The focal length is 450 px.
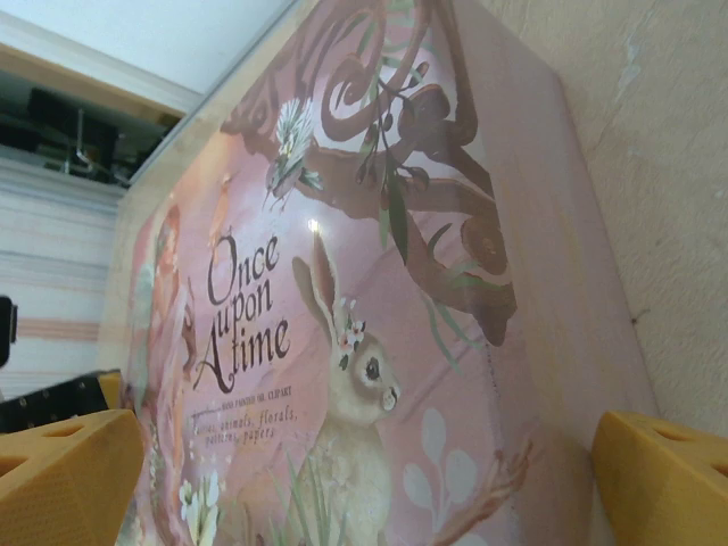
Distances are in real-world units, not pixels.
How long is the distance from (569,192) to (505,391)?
0.08 m

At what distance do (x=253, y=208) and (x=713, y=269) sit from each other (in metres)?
0.14

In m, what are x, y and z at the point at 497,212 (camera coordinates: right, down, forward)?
(0.028, -0.012, 0.093)

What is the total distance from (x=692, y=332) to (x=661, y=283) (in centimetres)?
1.6

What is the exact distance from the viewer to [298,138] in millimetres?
139

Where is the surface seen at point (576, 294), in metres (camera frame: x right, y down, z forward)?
(0.053, 0.006, 0.111)

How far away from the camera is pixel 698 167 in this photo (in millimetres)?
130

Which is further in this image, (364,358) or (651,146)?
(651,146)

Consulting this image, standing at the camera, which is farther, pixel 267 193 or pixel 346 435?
pixel 267 193

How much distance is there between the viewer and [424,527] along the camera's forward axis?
3.05 inches

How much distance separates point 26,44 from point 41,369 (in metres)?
0.49

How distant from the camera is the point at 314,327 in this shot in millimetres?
115

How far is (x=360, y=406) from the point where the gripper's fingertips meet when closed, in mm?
5

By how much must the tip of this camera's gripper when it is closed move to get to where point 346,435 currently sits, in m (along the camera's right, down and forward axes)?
(-0.004, 0.002, 0.005)

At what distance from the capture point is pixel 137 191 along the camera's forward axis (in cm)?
69.6

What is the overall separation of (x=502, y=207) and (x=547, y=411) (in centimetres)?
4.2

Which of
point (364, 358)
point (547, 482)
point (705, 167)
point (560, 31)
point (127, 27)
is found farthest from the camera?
point (127, 27)

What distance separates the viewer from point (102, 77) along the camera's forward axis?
0.61 m

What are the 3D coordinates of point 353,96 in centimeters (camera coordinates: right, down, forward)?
(-0.2, -4.7, 11.9)

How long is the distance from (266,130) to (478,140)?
0.09 meters

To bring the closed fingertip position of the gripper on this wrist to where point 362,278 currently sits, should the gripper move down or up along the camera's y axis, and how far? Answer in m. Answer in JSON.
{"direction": "up", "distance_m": 0.032}

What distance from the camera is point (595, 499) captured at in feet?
0.28

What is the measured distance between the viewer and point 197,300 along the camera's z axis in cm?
18.5

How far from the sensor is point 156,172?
0.63m

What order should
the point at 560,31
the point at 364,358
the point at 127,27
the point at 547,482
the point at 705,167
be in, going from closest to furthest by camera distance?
the point at 547,482 < the point at 364,358 < the point at 705,167 < the point at 560,31 < the point at 127,27

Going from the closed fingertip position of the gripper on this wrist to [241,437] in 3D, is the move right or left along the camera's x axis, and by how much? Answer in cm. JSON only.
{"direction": "left", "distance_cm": 3.7}
